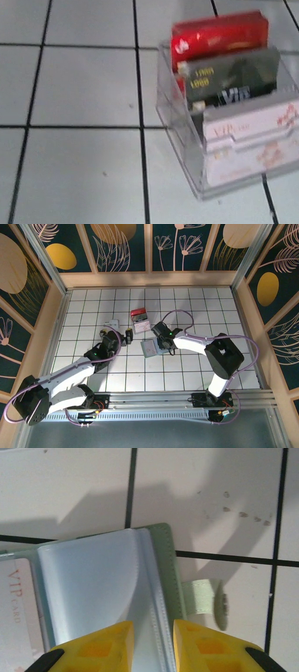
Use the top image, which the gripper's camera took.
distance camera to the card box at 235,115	0.262m
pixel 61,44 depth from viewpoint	0.358m
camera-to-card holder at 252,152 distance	0.276m
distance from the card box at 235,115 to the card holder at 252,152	0.037m
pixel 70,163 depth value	0.282m
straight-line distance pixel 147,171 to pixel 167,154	0.024m
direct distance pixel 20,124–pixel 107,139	0.077m
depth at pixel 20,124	0.297m
